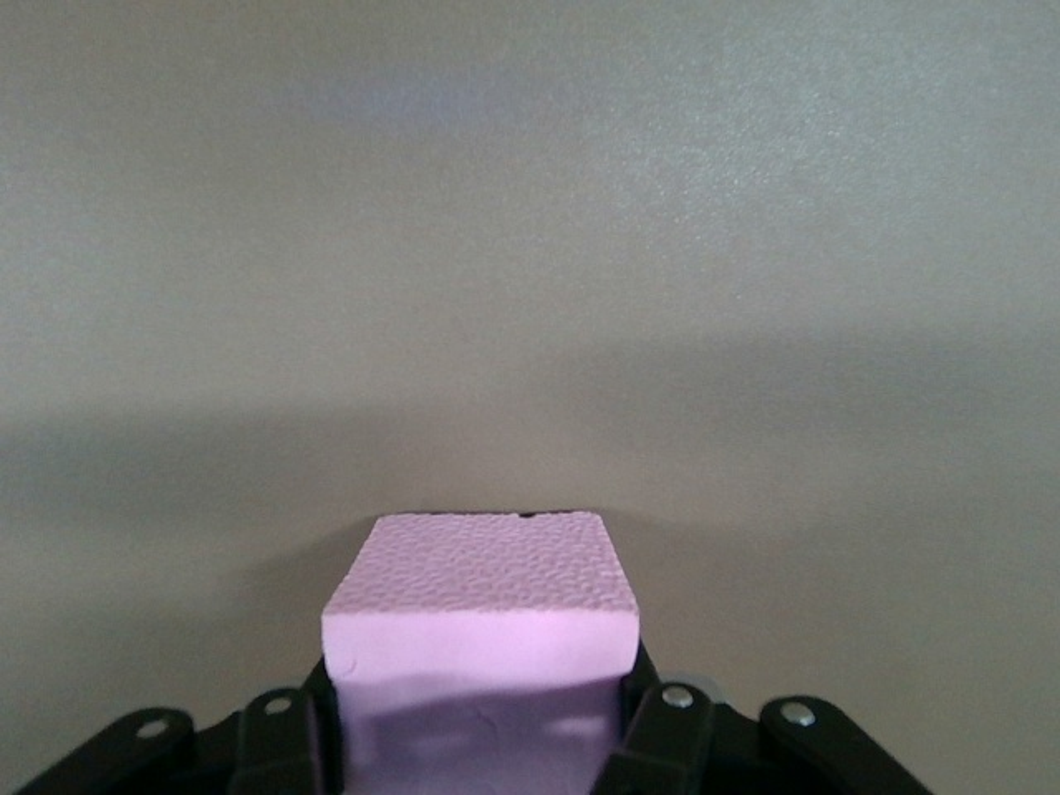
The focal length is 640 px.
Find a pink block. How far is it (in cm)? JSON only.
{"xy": [484, 630], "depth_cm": 11.6}
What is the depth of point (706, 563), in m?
0.188
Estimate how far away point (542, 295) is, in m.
0.171
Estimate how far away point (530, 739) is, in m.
0.120
